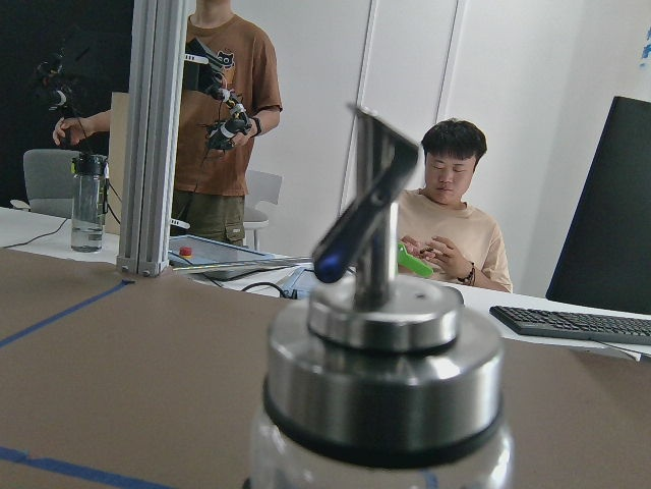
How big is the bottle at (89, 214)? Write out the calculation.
Real span ≈ 23.4 cm
Opposite edges: (89, 252), (90, 155)
Span in the image = √((90 − 89)² + (252 − 155)²) = 97 px
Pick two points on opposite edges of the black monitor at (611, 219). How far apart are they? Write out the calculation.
Real span ≈ 31.7 cm
Opposite edges: (598, 306), (629, 99)
Span in the image = √((629 − 598)² + (306 − 99)²) = 209 px
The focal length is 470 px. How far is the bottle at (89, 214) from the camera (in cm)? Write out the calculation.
Depth = focal length × real span ÷ span in the image = 470 × 23.4 ÷ 97 = 113.4 cm
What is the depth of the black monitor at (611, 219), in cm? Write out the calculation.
Depth = focal length × real span ÷ span in the image = 470 × 31.7 ÷ 209 = 71.3 cm
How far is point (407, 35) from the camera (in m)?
2.392
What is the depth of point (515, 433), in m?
0.412
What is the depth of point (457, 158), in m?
1.572
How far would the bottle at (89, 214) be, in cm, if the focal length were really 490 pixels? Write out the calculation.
Depth = focal length × real span ÷ span in the image = 490 × 23.4 ÷ 97 = 118.2 cm
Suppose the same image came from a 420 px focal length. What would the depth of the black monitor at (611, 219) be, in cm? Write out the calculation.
Depth = focal length × real span ÷ span in the image = 420 × 31.7 ÷ 209 = 63.7 cm
